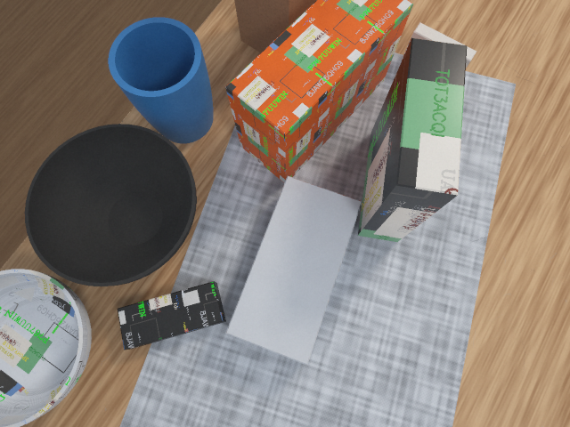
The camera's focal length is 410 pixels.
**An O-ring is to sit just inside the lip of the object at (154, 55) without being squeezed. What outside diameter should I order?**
2.2 inches

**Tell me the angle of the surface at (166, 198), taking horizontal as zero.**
39 degrees

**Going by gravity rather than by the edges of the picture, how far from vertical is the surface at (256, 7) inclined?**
0 degrees

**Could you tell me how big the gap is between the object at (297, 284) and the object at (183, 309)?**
0.3 inches

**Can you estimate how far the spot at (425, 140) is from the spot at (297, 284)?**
5.2 inches

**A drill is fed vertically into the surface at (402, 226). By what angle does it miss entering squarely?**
90 degrees

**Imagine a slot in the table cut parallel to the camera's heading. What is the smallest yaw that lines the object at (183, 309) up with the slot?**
75 degrees

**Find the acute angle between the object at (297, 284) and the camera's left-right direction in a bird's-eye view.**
70 degrees

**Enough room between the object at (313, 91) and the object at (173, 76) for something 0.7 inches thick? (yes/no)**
yes

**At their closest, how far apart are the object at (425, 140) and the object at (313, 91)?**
0.9 inches

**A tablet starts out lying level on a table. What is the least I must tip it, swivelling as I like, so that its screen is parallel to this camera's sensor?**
16 degrees

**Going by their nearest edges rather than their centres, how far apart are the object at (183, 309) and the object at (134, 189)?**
0.9 inches

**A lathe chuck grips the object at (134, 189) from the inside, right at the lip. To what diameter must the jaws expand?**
4.5 inches

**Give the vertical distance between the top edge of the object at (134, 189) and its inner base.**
1.9 inches

